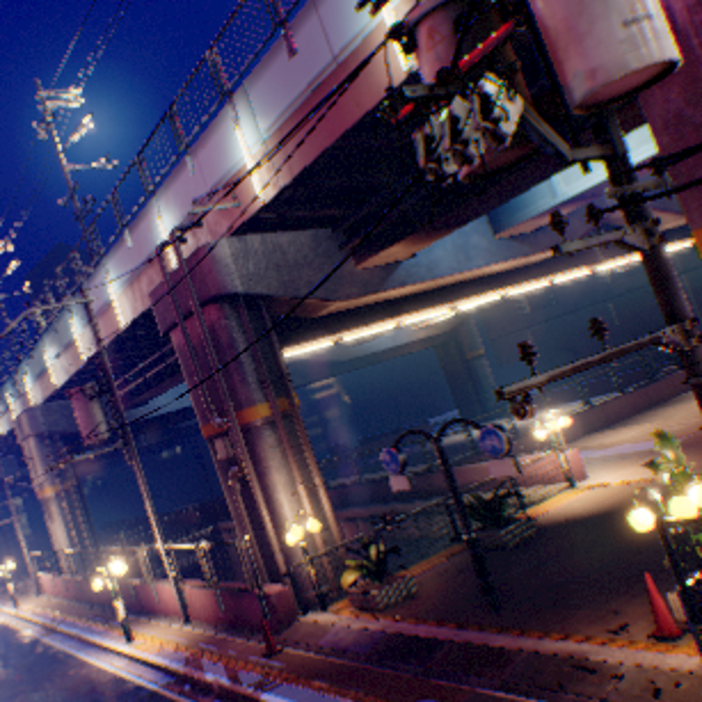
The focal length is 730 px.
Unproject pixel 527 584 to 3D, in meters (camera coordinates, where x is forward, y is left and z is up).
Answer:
(14.56, -3.15, -4.42)

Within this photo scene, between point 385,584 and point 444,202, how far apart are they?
856 centimetres

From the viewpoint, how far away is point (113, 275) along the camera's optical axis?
24.2 meters

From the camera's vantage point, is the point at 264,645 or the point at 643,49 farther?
the point at 264,645

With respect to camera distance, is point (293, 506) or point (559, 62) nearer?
point (559, 62)

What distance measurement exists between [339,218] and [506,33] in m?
14.6

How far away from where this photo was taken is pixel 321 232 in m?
19.8

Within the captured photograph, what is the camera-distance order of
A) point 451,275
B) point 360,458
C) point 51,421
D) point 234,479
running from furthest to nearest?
point 360,458 → point 51,421 → point 451,275 → point 234,479

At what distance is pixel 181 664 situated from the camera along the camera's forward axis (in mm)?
15883

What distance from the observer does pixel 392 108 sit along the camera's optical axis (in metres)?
6.02

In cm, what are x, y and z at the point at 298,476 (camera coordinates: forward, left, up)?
(1778, 139, -308)

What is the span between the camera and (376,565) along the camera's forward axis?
15740 mm

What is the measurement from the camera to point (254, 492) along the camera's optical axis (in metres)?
17.9

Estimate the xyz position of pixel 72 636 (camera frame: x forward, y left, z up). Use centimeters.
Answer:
(2300, 943, -968)

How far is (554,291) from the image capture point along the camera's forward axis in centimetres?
6145

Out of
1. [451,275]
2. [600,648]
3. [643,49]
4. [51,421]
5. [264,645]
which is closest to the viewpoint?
[643,49]

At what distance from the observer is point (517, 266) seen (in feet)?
85.5

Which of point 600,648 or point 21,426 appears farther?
point 21,426

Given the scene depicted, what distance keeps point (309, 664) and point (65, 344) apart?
2086 centimetres

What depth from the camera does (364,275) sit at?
2024 cm

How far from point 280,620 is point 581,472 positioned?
11.1m

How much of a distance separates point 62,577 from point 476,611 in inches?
912

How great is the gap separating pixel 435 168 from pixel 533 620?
8.85m
